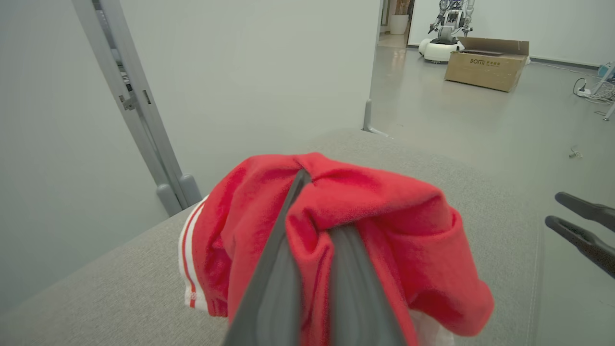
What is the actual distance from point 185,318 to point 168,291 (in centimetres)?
4.5

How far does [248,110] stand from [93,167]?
1.436 feet

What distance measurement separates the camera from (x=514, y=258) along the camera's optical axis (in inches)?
13.44

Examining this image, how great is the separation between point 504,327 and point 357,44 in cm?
104.5

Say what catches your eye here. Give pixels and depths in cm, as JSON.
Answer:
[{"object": "cardboard box", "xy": [485, 70], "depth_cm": 206.7}]

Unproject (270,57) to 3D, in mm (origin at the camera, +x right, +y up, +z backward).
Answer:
(-117, 354, -758)

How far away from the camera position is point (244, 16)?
0.650 metres

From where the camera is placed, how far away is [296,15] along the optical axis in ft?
2.498

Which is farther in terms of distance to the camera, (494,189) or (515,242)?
(494,189)

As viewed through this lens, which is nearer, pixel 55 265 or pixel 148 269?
pixel 148 269

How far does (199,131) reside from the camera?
69.6cm

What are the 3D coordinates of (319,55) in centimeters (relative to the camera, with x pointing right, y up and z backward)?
(5.2, 42.5, -89.8)

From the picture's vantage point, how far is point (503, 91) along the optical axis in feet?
6.728

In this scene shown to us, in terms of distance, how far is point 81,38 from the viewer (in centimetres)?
44.0

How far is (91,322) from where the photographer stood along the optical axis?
248 mm

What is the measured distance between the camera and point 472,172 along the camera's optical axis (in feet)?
1.720

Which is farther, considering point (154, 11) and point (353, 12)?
point (353, 12)

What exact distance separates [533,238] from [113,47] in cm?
88.9
